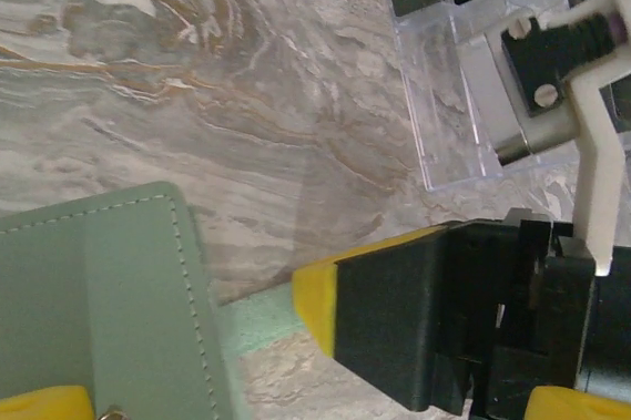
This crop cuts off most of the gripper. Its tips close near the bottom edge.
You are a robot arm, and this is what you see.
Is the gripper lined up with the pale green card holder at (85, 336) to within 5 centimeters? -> No
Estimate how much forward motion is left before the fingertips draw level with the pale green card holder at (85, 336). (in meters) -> 0.042 meters
